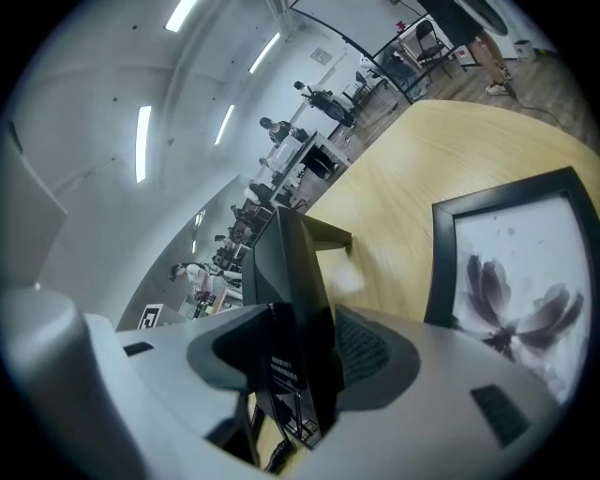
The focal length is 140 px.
Please give distance of the surface at (309, 181) from the surface at (306, 207).
Approx. 4 feet.
Estimate, in the real 3D scene, the distance from the surface at (324, 174) to the surface at (405, 124).
Approx. 9 feet.
Distance of the surface at (309, 181) from the lens?
Approx. 12 feet.
please estimate depth for the surface at (288, 133)
Approx. 7 feet.
How far away does the surface at (306, 207) sit from the point where this was shot?
Approx. 9 feet.
Is the surface at (405, 124) located more distant from the camera compared to the surface at (324, 174)? Answer yes or no.
No.
